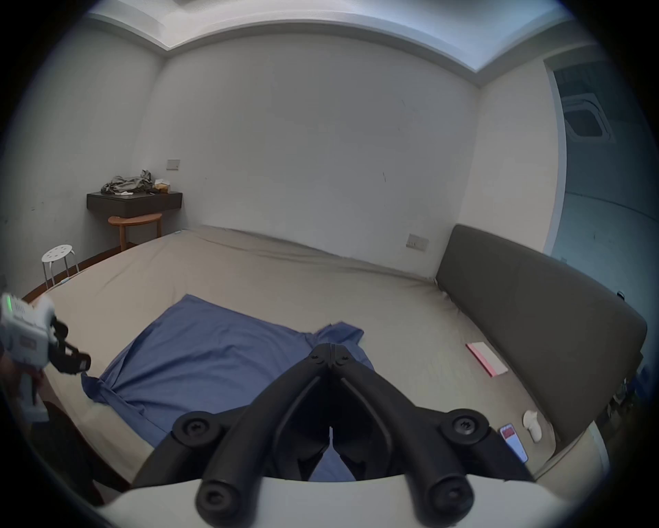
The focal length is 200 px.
In this image, the depth of pixel column 369, row 110 is roughly 109.6 cm.
Of pixel column 205, row 249 and pixel column 440, row 325, nearest the camera position is pixel column 440, row 325.
The camera sees pixel column 438, row 266 at a depth of 146.1 cm.
